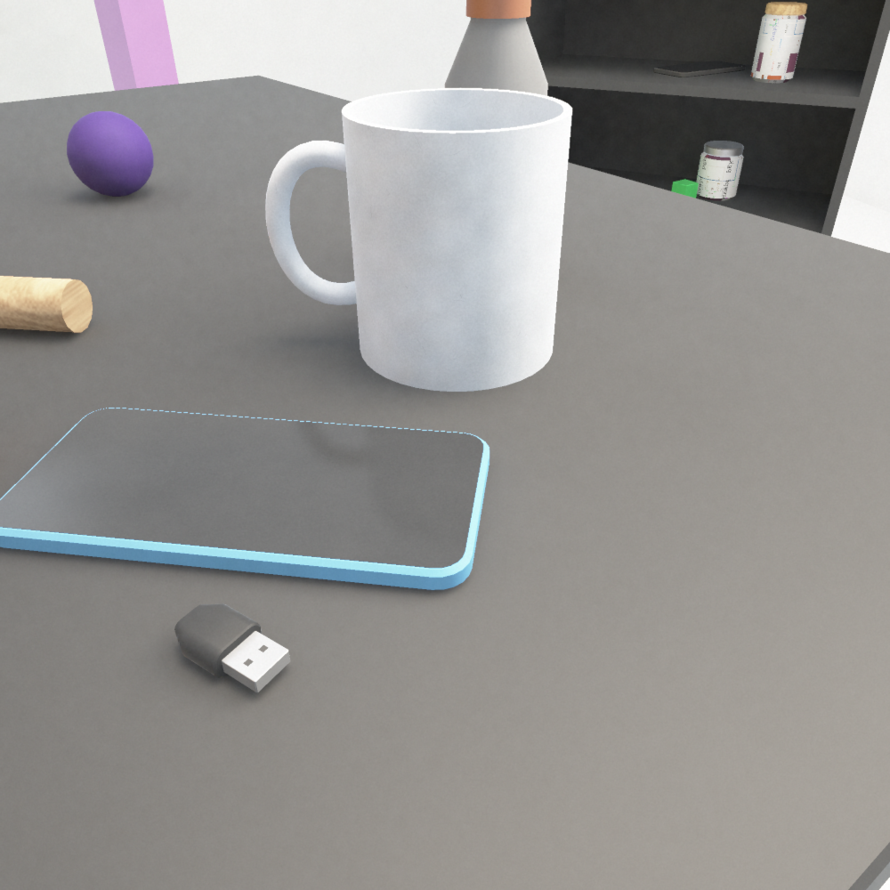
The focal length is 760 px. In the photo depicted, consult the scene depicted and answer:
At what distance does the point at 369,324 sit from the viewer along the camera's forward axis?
1.044 ft

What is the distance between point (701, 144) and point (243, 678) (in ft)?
5.284

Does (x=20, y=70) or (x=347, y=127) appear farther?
(x=20, y=70)

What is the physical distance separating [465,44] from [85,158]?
11.80 inches

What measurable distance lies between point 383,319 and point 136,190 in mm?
339

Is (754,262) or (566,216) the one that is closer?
(754,262)

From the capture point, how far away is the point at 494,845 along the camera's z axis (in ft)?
0.518

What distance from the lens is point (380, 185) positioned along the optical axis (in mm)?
277

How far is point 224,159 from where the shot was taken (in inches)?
25.18

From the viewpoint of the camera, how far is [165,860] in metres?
0.156

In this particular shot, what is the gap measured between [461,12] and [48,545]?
3.141 metres

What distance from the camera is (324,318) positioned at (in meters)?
0.375

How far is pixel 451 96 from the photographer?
12.97 inches

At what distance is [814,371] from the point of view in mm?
326

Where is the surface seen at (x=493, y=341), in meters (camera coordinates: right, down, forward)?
(0.019, -0.042, 0.304)

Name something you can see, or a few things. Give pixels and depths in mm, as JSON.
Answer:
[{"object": "phone", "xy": [257, 497], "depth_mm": 243}, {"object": "ball", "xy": [109, 153], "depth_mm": 514}]

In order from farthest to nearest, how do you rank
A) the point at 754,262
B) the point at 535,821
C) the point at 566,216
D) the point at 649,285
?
1. the point at 566,216
2. the point at 754,262
3. the point at 649,285
4. the point at 535,821

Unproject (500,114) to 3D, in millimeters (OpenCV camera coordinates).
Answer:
(24, -144, 329)
